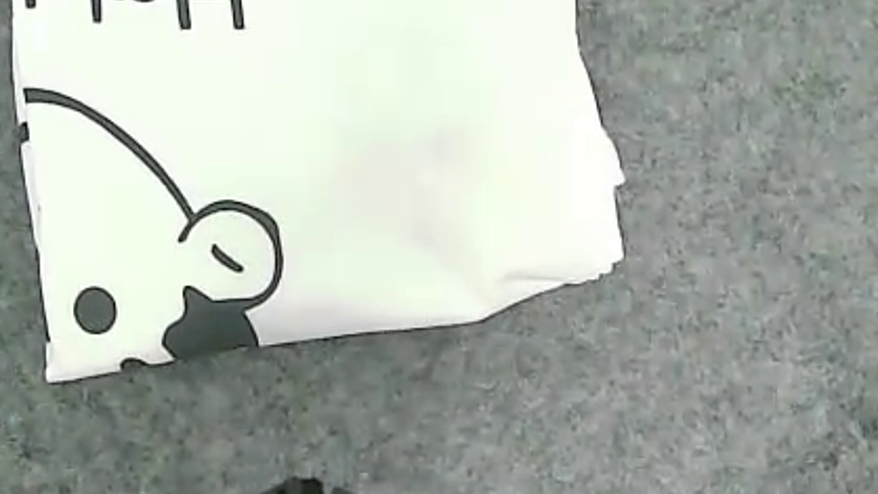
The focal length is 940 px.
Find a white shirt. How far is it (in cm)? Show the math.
Position in the image: (305, 101)
Edges: (18, 116), (579, 50)
Size in pixels = √((579 − 18)² + (116 − 50)²) = 565 px
True size ≈ 13.9 cm
Distance from the camera = focal length × true size / size in pixels = 940 × 13.9 / 565 = 23.1 cm
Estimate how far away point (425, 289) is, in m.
0.24
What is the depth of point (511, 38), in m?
0.24
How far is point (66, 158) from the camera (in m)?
0.22
